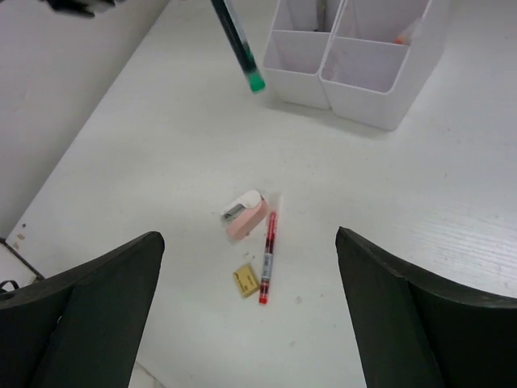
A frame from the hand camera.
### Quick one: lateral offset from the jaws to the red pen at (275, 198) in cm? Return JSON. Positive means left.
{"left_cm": -2.7}

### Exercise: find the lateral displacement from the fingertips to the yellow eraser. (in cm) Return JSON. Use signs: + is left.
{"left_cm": 1.2}

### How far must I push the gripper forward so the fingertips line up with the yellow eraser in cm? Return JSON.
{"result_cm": 8.8}

